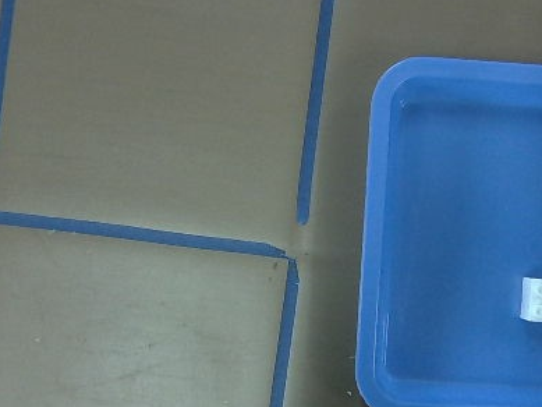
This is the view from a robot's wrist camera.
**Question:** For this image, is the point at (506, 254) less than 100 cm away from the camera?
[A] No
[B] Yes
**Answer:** [B]

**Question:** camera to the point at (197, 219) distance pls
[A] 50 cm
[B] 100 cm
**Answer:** [A]

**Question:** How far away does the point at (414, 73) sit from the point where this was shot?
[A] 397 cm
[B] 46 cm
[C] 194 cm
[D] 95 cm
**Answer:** [B]

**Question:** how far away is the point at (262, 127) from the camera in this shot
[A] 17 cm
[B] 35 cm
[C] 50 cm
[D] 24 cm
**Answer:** [C]

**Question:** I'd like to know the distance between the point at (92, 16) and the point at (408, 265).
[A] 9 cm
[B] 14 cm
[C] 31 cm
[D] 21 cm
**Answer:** [C]

